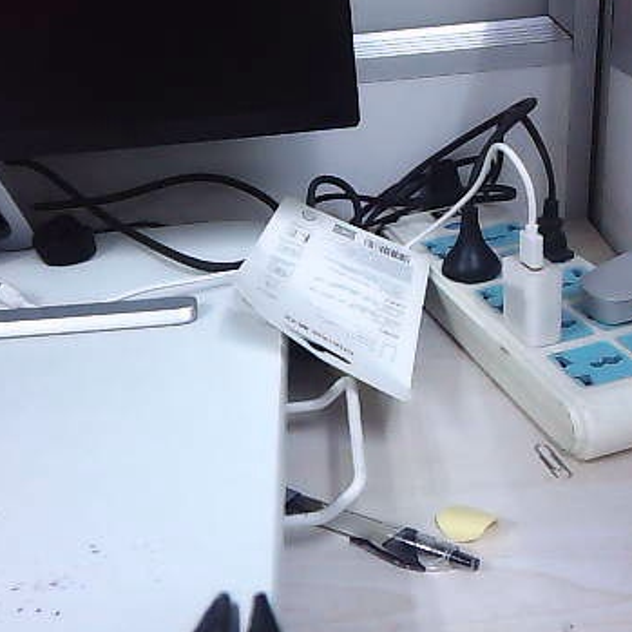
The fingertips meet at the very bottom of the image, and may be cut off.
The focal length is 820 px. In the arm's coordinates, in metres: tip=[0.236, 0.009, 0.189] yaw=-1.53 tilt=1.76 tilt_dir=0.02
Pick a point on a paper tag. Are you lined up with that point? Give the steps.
Paper tag: pixel (337, 296)
Going straight down, the gripper lands: below the image
Offset right in the image ≈ 0.000 m
Offset up in the image ≈ 0.364 m
Image right, in the arm's axes = (cos(yaw), sin(yaw)) = (cos(-1.53), sin(-1.53)) = (0.041, -0.999)
Image up, in the arm's axes = (-sin(yaw), cos(yaw)) = (0.999, 0.041)
Move = offset right · image right + offset up · image up = 0.000 · (0.041, -0.999) + 0.364 · (0.999, 0.041) = (0.364, 0.015) m
New position = tip + move = (0.236, 0.009) + (0.364, 0.015) = (0.600, 0.024) m
Length of the move = √(0.364² + 0.015²) = 0.364 m
Lined up (within 0.02 m)? 0.364 ≥ 0.02, so no
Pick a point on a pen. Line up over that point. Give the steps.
Pen: pixel (392, 540)
Going straight down, the gripper lands: below the image
Offset right in the image ≈ 0.018 m
Offset up in the image ≈ 0.229 m
Image right, in the arm's axes = (cos(yaw), sin(yaw)) = (cos(-1.53), sin(-1.53)) = (0.041, -0.999)
Image up, in the arm's axes = (-sin(yaw), cos(yaw)) = (0.999, 0.041)
Move = offset right · image right + offset up · image up = 0.018 · (0.041, -0.999) + 0.229 · (0.999, 0.041) = (0.230, -0.009) m
New position = tip + move = (0.236, 0.009) + (0.230, -0.009) = (0.466, 0.000) m
Length of the move = √(0.230² + (-0.009)²) = 0.230 m
Lined up to begin with (within 0.02 m)? 0.230 ≥ 0.02, so no
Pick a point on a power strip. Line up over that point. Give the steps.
Power strip: pixel (582, 346)
Going straight down, the gripper lands: below the image
Offset right in the image ≈ 0.128 m
Offset up in the image ≈ 0.324 m
Image right, in the arm's axes = (cos(yaw), sin(yaw)) = (cos(-1.53), sin(-1.53)) = (0.041, -0.999)
Image up, in the arm's axes = (-sin(yaw), cos(yaw)) = (0.999, 0.041)
Move = offset right · image right + offset up · image up = 0.128 · (0.041, -0.999) + 0.324 · (0.999, 0.041) = (0.329, -0.115) m
New position = tip + move = (0.236, 0.009) + (0.329, -0.115) = (0.565, -0.106) m
Length of the move = √(0.329² + (-0.115)²) = 0.349 m
Lined up to begin with (within 0.02 m)? 0.349 ≥ 0.02, so no
